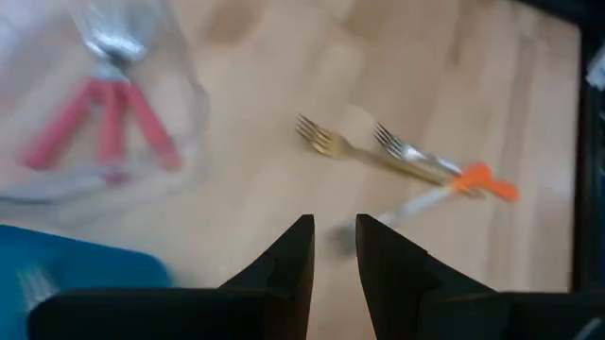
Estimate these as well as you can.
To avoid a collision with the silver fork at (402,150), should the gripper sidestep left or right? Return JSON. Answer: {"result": "left"}
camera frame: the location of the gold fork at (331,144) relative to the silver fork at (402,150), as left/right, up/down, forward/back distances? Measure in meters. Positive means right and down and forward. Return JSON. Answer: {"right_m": -0.08, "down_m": 0.00, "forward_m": -0.01}
